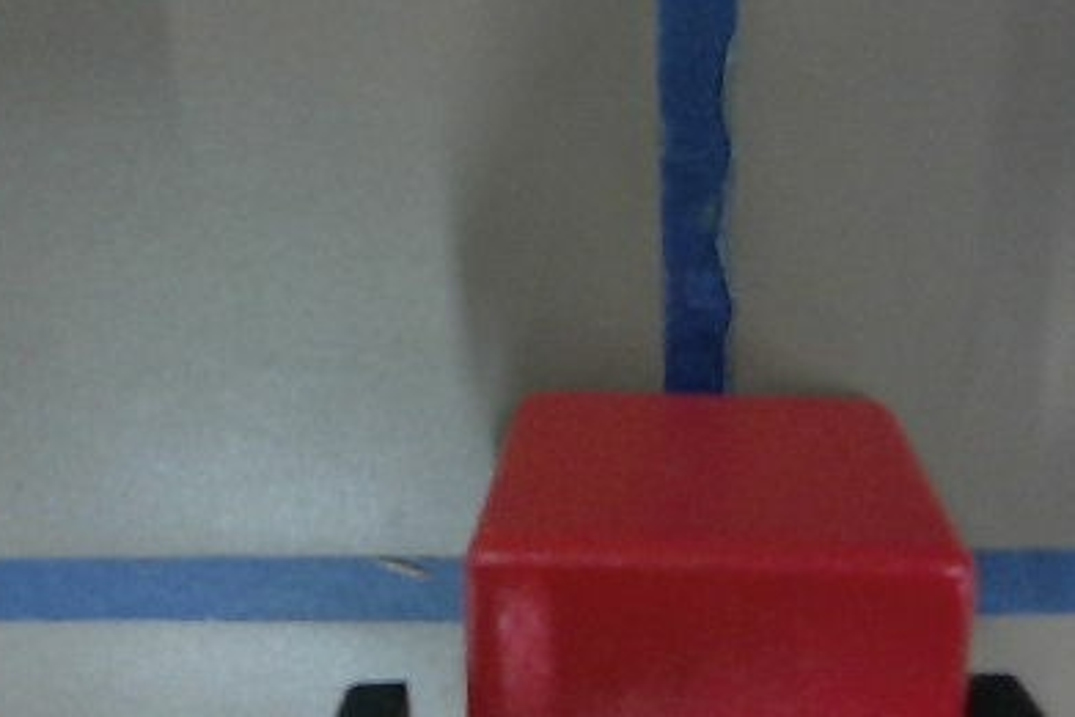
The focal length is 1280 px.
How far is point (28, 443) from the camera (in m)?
0.18
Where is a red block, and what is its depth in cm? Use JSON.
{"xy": [721, 586], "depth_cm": 12.3}
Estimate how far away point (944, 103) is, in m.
0.16
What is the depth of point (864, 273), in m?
0.16
